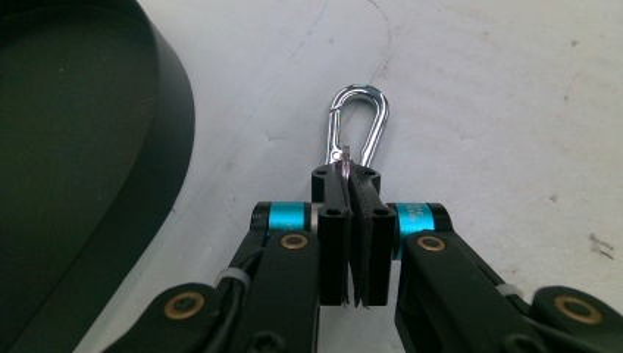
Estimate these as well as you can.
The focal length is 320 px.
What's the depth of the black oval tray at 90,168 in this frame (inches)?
5
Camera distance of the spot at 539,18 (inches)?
5
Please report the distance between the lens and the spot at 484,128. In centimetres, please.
13
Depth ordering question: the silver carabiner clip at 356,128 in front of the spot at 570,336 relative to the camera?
No.
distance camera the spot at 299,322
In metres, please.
0.05
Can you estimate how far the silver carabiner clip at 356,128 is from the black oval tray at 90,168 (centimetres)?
11
